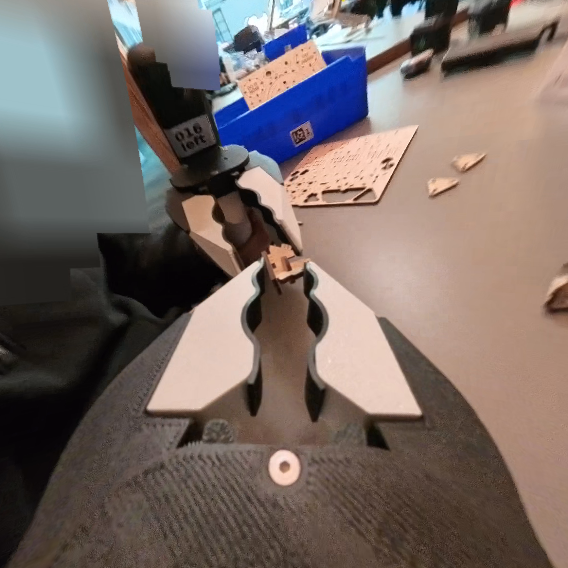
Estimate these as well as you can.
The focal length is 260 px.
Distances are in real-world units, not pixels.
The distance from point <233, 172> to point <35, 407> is 0.22 m.
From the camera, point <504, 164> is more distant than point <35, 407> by 0.09 m.
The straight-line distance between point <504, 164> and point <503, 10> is 0.48 m.
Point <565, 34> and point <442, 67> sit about 0.16 m from each other.
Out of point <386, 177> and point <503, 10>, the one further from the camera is point <503, 10>.
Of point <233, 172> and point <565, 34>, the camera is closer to point <233, 172>.
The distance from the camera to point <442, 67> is 0.47 m.
